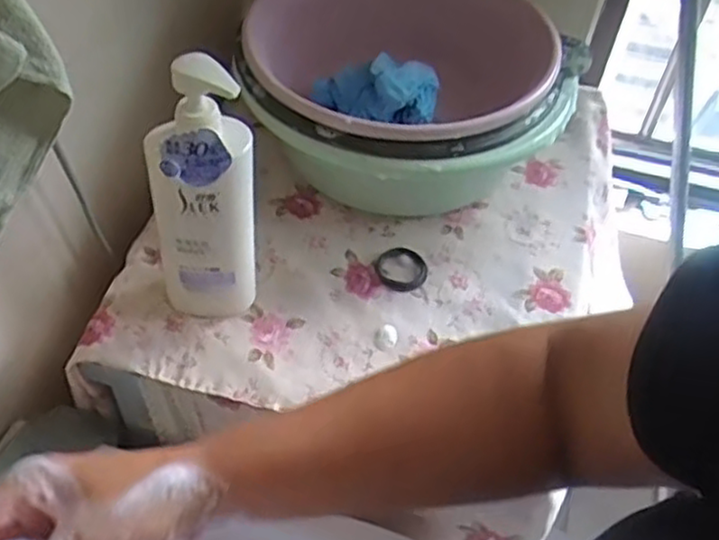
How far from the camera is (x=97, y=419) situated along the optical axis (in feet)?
2.47

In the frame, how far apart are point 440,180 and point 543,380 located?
39.0 centimetres

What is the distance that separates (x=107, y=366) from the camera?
0.67 meters

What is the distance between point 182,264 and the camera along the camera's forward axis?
0.66 metres

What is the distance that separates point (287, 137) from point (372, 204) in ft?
0.41

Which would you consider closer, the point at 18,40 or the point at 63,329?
the point at 18,40

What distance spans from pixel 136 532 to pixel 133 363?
0.35 metres

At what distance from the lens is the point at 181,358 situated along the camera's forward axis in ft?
2.24

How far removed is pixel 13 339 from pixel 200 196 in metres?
0.26

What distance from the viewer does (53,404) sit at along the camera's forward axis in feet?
2.53

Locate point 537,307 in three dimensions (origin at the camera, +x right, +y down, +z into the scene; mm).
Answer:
(185, 39, 752)

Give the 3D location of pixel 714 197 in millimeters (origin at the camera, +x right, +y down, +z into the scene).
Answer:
(601, -123, 1222)

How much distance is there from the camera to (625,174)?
49.07 inches

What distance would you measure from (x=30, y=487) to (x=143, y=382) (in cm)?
32.2

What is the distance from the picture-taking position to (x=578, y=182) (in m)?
0.89

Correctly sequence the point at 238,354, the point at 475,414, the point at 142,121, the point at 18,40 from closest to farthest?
the point at 475,414 < the point at 18,40 < the point at 238,354 < the point at 142,121

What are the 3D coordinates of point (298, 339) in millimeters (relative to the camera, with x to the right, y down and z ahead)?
(-60, 69, 709)

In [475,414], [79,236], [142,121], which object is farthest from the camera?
[142,121]

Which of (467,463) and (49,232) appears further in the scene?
(49,232)

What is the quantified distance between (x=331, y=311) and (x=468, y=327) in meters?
0.14

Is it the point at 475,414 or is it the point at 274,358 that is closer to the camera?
the point at 475,414

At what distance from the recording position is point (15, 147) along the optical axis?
46.0cm

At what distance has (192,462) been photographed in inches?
14.47
